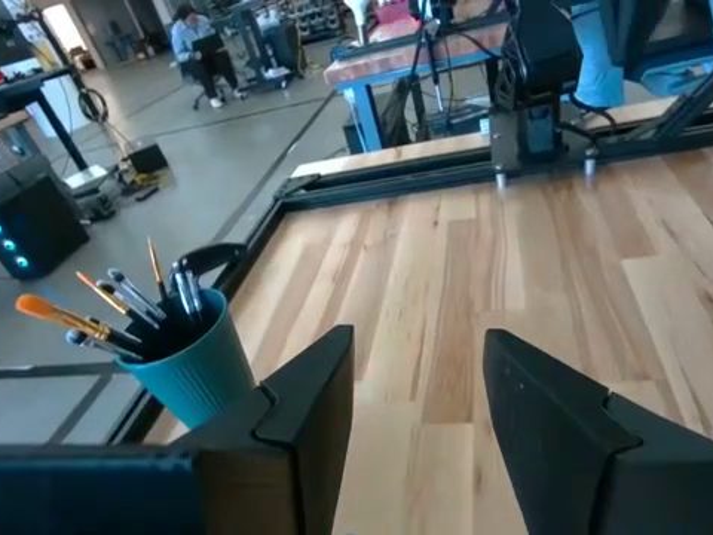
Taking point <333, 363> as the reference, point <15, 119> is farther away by 304 centimetres.
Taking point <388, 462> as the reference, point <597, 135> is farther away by 27 centimetres.
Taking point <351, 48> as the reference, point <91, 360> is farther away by 45 centimetres.
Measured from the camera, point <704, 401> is 29 centimetres away.
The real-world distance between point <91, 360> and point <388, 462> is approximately 218 centimetres.
